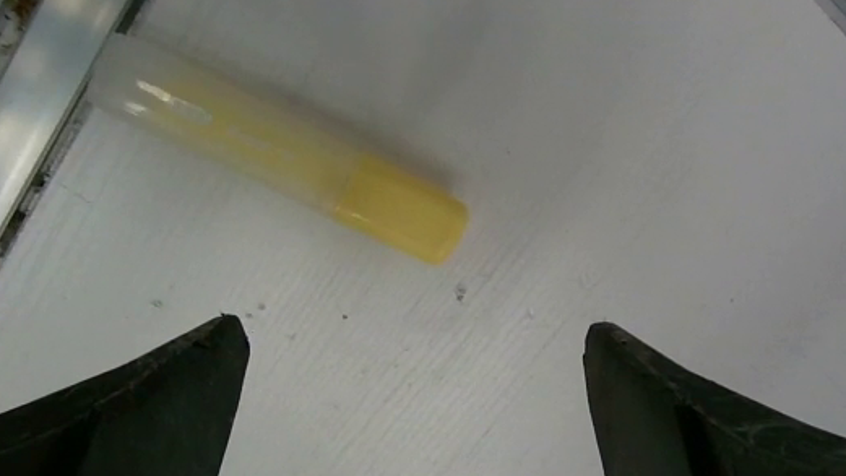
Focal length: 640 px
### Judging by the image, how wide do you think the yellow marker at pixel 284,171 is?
2.5 centimeters

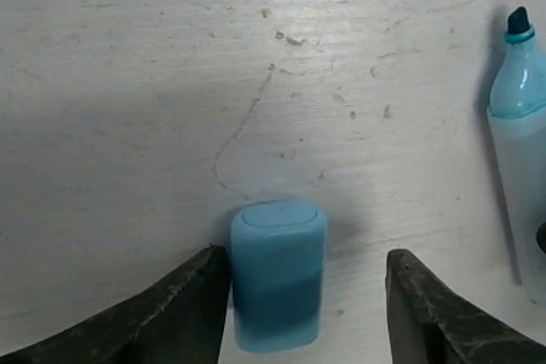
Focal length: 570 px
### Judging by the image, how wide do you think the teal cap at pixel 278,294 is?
2.2 centimeters

